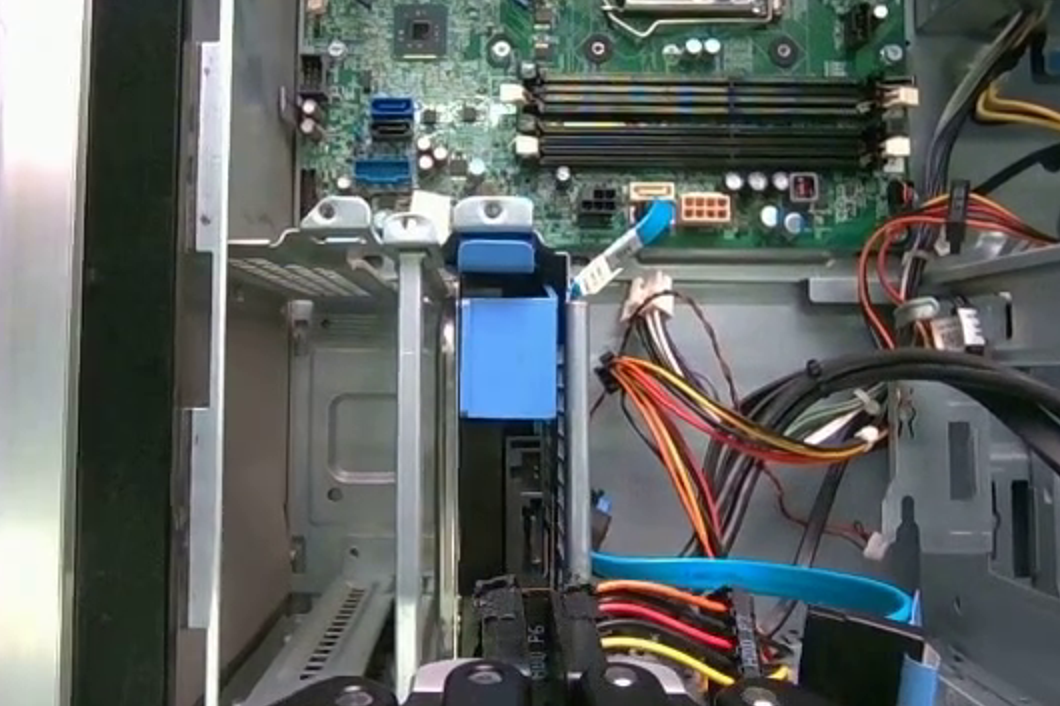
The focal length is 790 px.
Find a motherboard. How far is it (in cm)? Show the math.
Location: (597, 23)
Endpoints: (303, 40), (905, 40)
Size in the image = 905 − 303 = 602 px
True size ≈ 24.7 cm
Distance = focal length × true size / size in the image = 790 × 24.7 / 602 = 32.4 cm
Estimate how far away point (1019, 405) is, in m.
0.226
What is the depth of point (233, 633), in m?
0.225
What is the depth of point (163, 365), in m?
0.156
